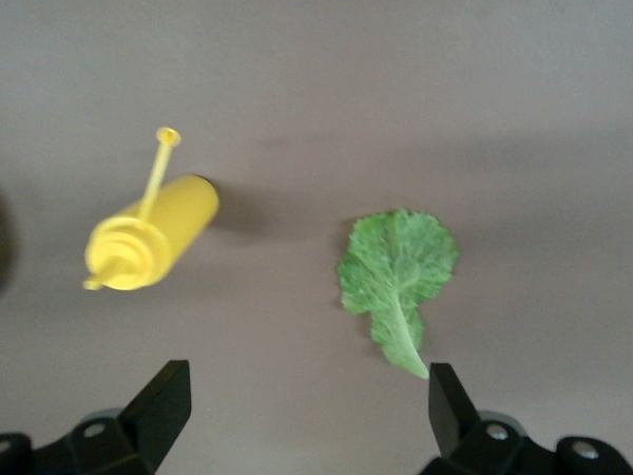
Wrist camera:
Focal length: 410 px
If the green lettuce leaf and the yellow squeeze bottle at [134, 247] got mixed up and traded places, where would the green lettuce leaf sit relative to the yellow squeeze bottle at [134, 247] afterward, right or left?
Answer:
left
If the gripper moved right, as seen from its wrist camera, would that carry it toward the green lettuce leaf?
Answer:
yes
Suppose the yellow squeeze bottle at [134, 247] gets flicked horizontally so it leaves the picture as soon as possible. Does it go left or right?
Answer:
left
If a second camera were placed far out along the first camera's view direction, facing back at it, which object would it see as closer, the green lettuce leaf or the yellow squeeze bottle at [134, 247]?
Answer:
the green lettuce leaf
